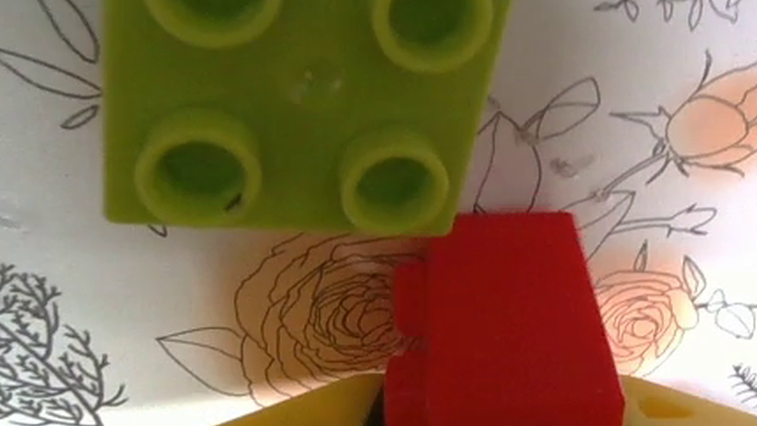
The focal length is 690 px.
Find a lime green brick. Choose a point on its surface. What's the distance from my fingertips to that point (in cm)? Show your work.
Where the fingertips would meet: at (492, 405), depth ≈ 9.4 cm
Lime green brick: at (307, 2), depth ≈ 5.3 cm
Forward = object depth − fingertip depth = 5.3 − 9.4 = -4.1 cm
Right of the fingertips ≈ -1.5 cm
Down from the fingertips ≈ -4.6 cm
Straight-line distance = √(forward² + right² + down²) = √((-4.1)² + (-1.5)² + (-4.6)²) = 6.3 cm
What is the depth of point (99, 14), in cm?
6.8
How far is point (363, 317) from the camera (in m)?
0.097
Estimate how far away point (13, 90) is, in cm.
6.9
